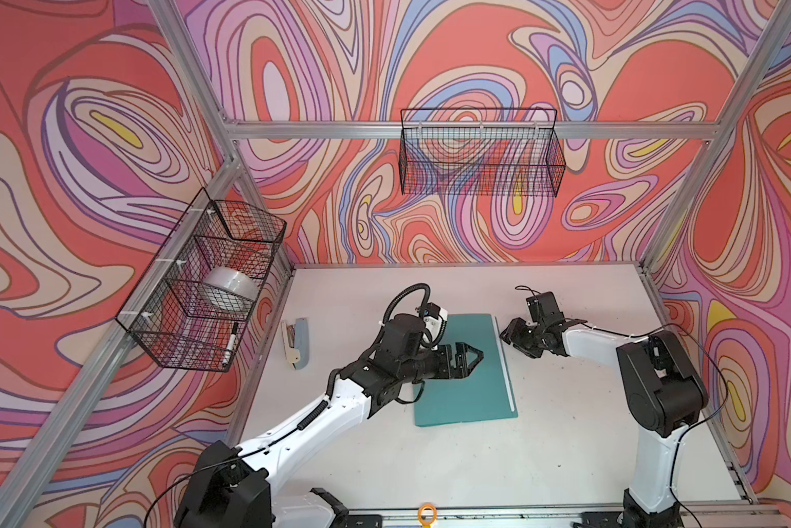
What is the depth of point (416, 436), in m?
0.880
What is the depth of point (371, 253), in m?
1.243
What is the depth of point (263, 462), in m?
0.436
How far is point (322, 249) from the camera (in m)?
1.222
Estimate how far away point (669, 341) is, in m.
0.565
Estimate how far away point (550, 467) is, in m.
0.838
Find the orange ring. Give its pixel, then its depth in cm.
(424, 506), 77.3 cm
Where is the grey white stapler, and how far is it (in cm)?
(296, 335), 102.5 cm
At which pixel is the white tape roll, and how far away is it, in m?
(239, 282), 0.772 m
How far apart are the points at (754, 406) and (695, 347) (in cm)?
23.3
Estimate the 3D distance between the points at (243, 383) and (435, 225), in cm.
70.1
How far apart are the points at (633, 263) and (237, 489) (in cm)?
126.2
